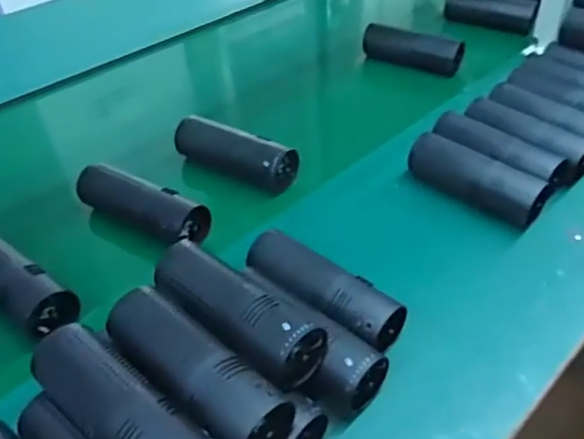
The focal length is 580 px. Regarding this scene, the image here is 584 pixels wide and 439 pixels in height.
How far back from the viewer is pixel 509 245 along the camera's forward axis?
634 mm

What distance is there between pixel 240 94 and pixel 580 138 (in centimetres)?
178.5

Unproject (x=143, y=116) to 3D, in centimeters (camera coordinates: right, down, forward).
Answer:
(-54.5, -37.8, 215.4)

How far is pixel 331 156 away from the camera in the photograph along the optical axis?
1.550 meters

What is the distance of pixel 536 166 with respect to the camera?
65.4cm

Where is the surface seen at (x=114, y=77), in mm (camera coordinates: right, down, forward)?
(-620, -495, 2053)

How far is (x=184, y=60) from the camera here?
2.260m

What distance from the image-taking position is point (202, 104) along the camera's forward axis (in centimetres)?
233.5

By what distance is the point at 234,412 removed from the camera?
0.392 metres

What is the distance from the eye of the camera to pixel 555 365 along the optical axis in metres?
0.512

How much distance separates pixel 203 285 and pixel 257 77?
1.867 metres

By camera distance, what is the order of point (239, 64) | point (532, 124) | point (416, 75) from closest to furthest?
1. point (532, 124)
2. point (416, 75)
3. point (239, 64)

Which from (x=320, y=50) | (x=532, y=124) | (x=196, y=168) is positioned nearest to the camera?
(x=532, y=124)

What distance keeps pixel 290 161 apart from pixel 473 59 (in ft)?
1.716

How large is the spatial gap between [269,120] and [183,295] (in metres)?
1.852

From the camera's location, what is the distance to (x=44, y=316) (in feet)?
1.842

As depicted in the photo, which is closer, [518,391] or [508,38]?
[518,391]

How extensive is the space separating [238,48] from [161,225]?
69.88 inches

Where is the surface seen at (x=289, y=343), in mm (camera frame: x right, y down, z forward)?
(-2, 94, 432)

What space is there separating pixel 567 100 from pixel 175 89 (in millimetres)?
1725

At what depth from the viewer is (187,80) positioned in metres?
2.272

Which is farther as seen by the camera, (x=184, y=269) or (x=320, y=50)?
(x=320, y=50)

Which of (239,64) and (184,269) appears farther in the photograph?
(239,64)
